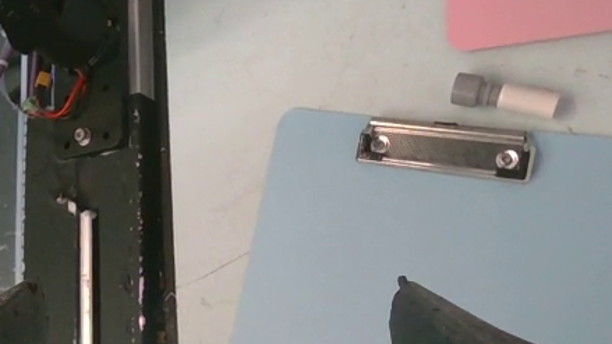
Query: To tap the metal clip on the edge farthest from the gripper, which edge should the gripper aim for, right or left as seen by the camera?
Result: right
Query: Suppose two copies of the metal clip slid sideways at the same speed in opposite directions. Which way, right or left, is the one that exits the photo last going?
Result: left
